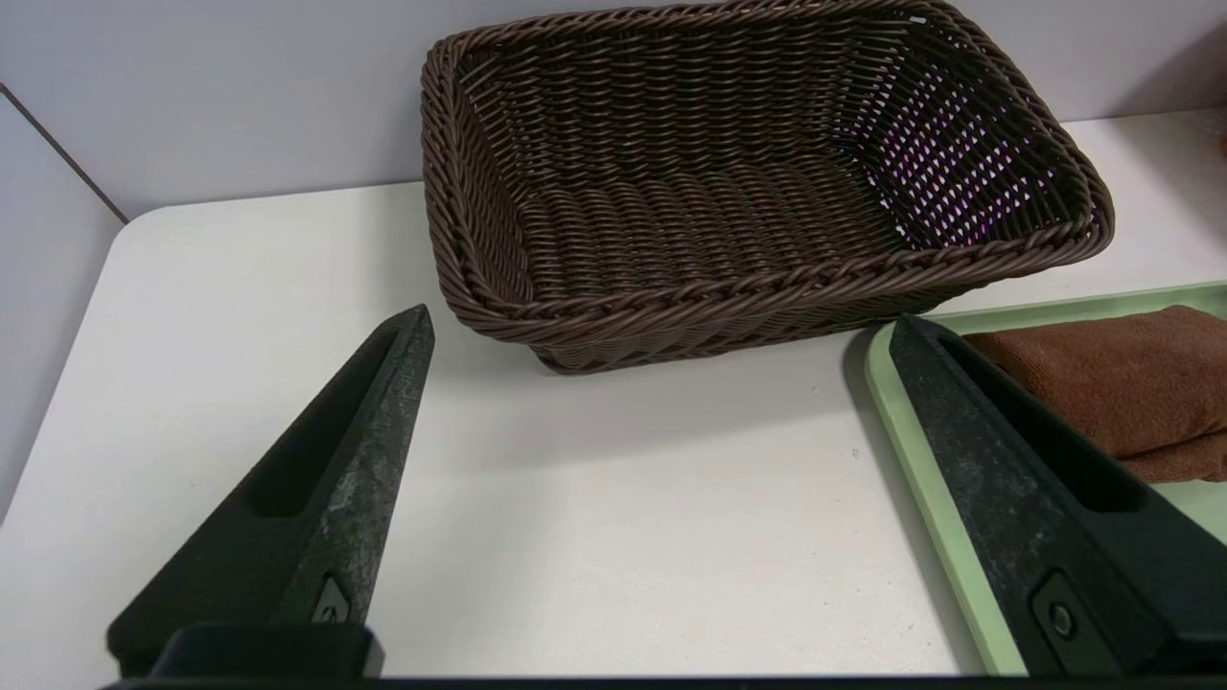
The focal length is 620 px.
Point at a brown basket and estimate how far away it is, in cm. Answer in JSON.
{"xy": [734, 175], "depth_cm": 40.2}
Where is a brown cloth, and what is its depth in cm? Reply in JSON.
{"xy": [1126, 375], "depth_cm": 26.2}
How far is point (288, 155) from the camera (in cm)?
38.4
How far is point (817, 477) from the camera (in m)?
0.301
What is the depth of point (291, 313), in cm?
35.4
